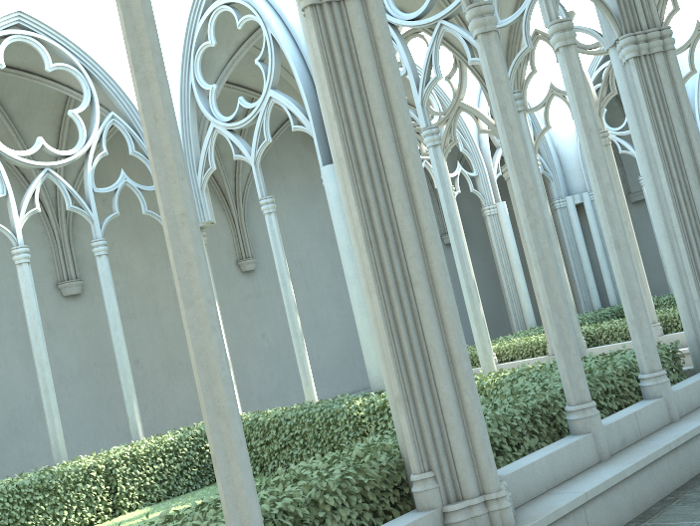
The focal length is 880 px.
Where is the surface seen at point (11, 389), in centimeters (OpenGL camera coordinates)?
(-632, -235, -1662)

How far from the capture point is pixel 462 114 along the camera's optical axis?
22620 mm

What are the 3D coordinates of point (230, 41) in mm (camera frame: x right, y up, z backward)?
(-2030, 3767, -14946)

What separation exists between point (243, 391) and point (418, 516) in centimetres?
1544

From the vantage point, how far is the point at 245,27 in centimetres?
1503

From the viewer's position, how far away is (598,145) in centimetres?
786

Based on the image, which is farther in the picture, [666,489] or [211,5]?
[211,5]

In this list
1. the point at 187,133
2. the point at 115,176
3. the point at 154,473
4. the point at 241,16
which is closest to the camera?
the point at 154,473

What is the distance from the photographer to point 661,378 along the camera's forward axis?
767 centimetres

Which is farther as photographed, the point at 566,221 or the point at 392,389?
the point at 566,221

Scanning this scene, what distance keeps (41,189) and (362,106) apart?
13.4 m

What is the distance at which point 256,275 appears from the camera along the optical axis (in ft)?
70.1

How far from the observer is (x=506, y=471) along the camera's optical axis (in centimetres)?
597

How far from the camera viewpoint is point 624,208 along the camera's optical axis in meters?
14.4

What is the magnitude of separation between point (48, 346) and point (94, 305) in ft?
4.31

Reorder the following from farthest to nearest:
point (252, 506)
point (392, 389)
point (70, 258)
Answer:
point (70, 258) → point (392, 389) → point (252, 506)

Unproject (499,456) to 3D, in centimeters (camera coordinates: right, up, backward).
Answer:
(110, -142, -653)

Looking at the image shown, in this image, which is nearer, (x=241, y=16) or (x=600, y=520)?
(x=600, y=520)

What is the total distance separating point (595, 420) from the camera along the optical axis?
6.73 m

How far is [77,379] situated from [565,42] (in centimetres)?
1286

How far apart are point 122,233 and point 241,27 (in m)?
7.09

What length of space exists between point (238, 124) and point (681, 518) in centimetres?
942

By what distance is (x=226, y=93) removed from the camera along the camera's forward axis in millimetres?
19713
